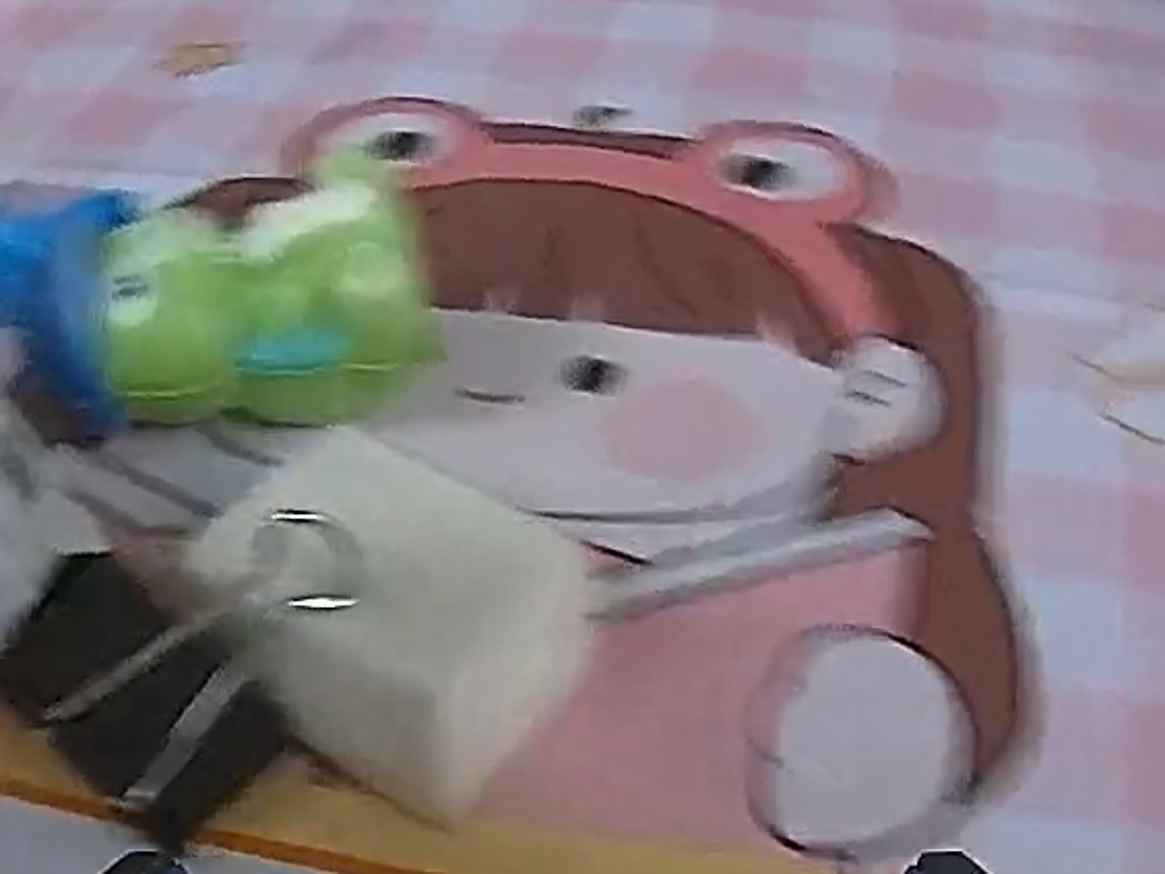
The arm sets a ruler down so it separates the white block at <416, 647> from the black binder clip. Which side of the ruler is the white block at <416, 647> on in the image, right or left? right
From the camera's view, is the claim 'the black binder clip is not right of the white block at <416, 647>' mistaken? no
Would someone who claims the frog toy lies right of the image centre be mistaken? yes
